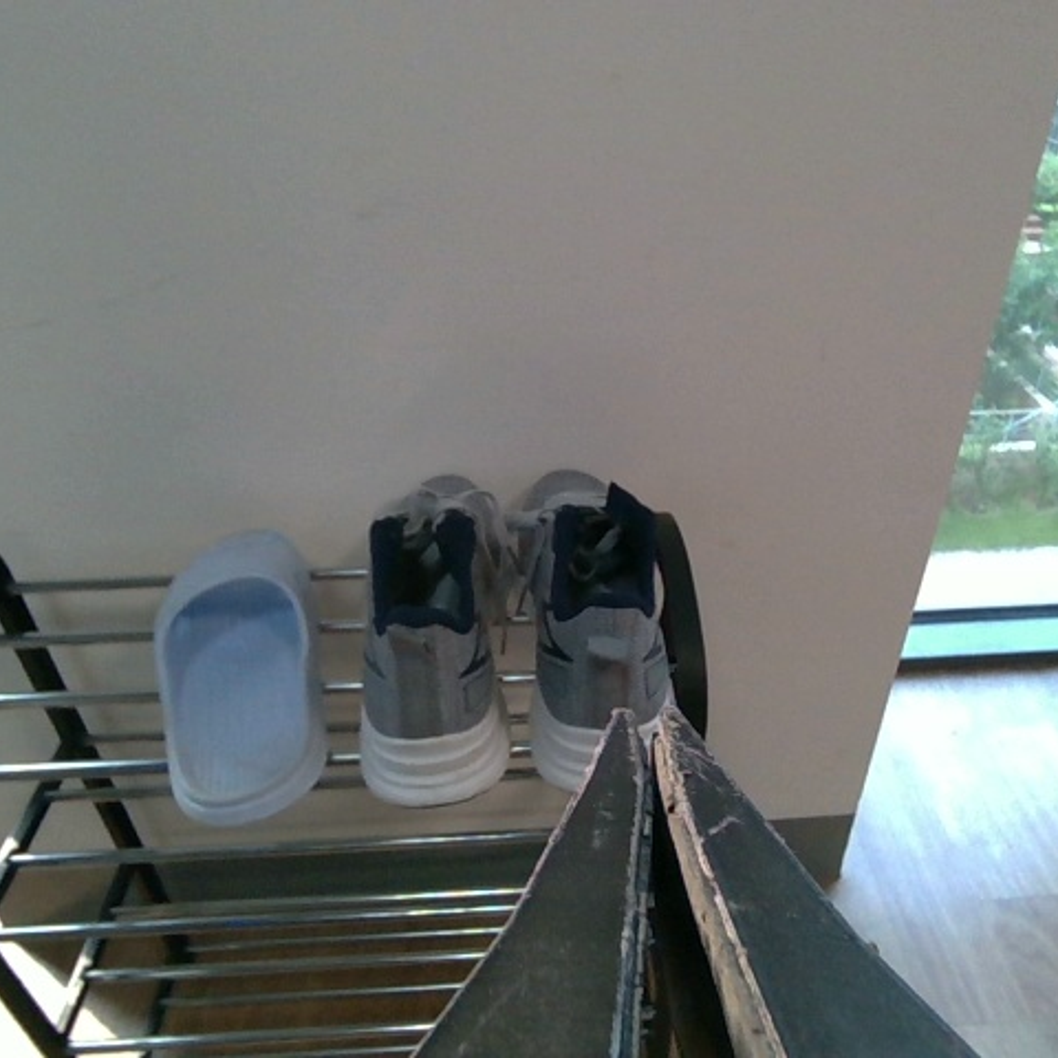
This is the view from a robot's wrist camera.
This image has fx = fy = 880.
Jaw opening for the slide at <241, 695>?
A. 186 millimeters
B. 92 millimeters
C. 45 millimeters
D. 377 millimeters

B

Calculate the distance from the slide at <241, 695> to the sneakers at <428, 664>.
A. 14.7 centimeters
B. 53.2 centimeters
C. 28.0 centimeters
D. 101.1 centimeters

A

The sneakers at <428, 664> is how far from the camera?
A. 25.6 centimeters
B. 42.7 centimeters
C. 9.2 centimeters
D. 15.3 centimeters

B

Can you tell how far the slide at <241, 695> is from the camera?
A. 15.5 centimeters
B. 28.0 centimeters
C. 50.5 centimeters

C

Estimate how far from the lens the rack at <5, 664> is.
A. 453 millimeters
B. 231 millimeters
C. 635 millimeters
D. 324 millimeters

C

